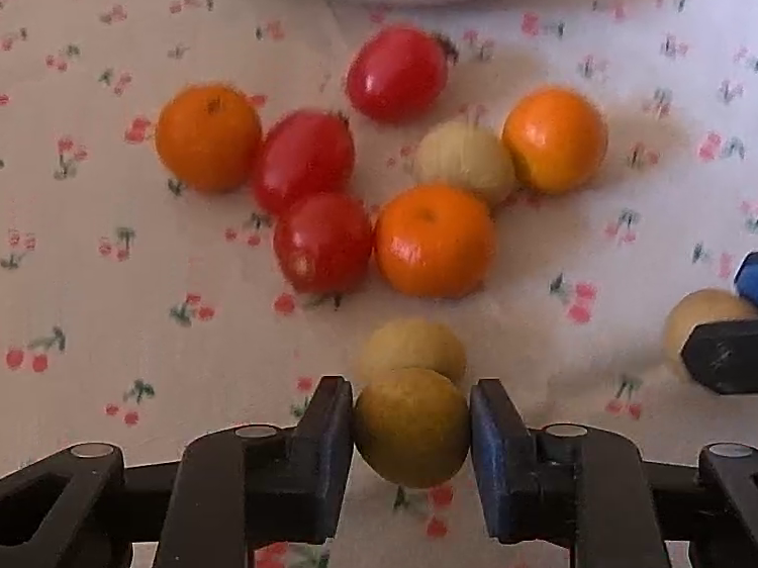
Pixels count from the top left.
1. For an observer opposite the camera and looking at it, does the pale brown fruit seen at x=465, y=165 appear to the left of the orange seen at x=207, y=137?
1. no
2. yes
2
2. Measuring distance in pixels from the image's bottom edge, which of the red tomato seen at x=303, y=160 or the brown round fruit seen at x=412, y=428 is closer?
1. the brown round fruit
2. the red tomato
1
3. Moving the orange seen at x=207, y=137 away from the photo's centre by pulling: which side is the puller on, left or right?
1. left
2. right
1
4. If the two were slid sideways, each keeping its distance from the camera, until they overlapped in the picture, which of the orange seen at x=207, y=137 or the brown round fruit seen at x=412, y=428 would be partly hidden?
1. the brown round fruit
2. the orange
2
